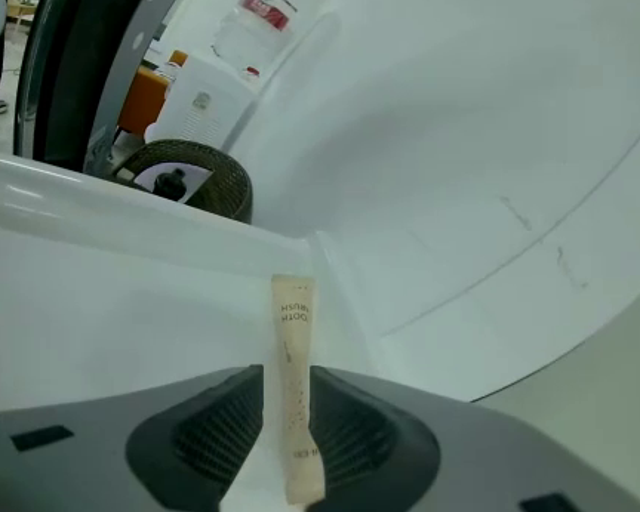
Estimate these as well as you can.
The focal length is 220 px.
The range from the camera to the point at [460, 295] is 19 centimetres.
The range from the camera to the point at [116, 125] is 79 centimetres.
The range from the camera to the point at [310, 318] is 22 centimetres.
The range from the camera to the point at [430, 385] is 19 centimetres.
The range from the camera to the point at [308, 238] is 31 centimetres.
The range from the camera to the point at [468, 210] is 20 centimetres.
